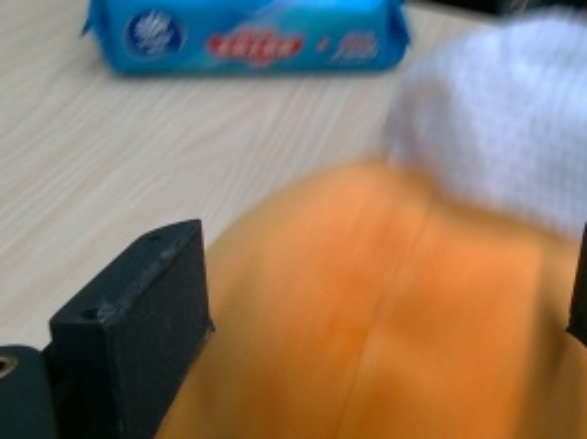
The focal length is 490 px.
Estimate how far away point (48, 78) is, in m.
0.317
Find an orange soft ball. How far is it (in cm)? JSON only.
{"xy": [390, 372], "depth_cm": 10.4}
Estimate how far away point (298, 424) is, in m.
0.105
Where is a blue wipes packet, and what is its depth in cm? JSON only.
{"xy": [232, 7], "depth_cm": 30.2}
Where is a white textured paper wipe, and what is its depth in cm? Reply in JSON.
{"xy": [511, 118], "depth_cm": 11.8}
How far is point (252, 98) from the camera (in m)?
0.320
